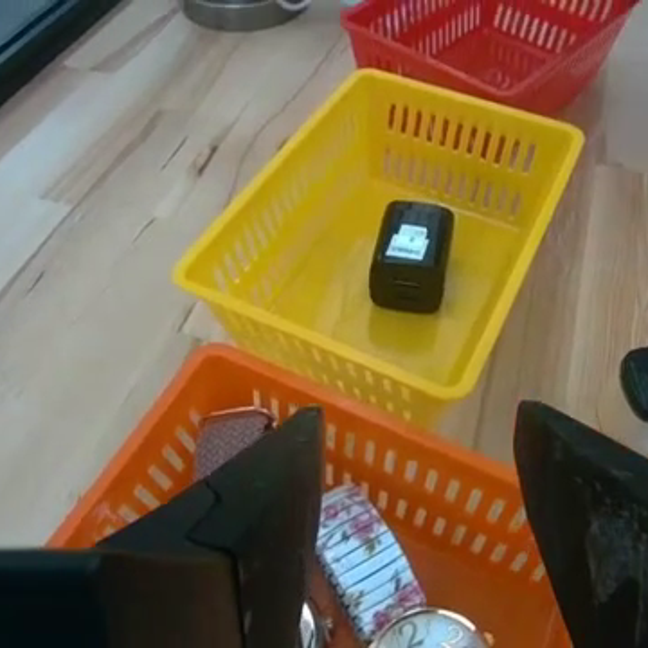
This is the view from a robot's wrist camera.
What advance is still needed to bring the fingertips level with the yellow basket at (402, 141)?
21.0 centimetres

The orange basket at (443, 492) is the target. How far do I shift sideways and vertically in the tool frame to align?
1.1 centimetres right, 5.3 centimetres down

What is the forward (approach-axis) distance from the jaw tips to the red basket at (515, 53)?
33.7 centimetres

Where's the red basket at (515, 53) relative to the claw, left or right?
Right

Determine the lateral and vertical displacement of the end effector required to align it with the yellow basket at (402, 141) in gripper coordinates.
0.4 centimetres right, 4.4 centimetres up

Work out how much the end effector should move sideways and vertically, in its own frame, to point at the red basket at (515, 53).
8.5 centimetres right, 9.7 centimetres up

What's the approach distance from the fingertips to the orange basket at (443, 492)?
5.5 centimetres

